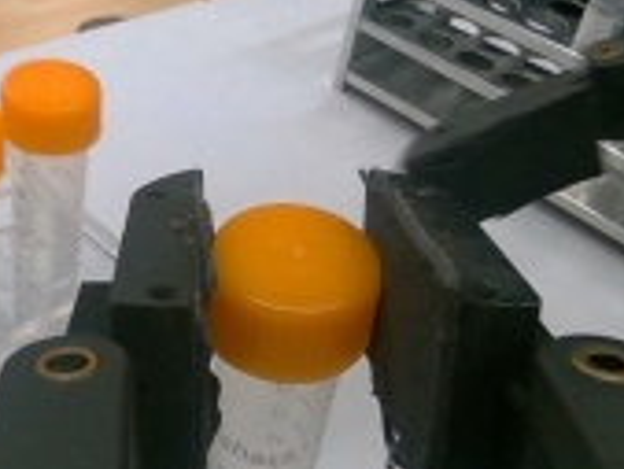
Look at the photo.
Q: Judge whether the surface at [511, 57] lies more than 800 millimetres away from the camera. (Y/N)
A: N
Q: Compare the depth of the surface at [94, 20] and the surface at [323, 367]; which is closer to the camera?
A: surface at [323, 367]
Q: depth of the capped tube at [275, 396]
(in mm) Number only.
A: 101
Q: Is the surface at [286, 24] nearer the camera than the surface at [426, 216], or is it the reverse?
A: surface at [426, 216]
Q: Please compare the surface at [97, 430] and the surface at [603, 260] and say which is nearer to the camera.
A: surface at [97, 430]
